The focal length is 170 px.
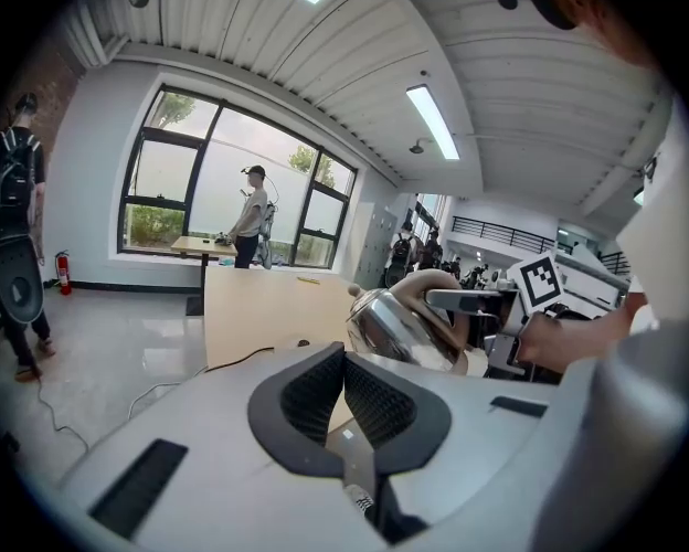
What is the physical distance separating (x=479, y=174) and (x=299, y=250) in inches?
130.55

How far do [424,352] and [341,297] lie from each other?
0.785m

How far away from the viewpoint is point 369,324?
22.3cm

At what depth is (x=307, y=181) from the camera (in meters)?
2.536

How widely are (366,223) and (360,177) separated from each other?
103.1 cm

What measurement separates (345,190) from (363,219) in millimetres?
786

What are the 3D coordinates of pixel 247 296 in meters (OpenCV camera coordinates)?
(-0.408, 0.088, 0.645)

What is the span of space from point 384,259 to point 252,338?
3286 mm

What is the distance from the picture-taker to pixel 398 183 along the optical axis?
138.78 inches

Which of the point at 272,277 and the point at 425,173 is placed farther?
the point at 425,173

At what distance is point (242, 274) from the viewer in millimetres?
857

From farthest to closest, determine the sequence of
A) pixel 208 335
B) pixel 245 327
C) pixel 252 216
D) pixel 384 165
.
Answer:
pixel 384 165, pixel 252 216, pixel 245 327, pixel 208 335

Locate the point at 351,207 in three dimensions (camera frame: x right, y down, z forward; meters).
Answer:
(0.143, -1.364, 3.138)

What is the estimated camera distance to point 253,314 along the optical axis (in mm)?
541

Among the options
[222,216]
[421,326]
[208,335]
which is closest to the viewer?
[421,326]

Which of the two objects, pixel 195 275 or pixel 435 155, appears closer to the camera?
pixel 195 275

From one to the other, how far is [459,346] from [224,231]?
8.698 feet

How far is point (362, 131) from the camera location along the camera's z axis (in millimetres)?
2153

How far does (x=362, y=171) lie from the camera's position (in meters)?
2.952

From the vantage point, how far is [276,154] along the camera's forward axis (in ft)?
6.746

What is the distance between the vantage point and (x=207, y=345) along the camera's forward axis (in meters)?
0.333

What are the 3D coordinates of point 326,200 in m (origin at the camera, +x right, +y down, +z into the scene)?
(-0.336, -1.401, 2.908)

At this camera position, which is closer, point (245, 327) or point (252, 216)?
point (245, 327)
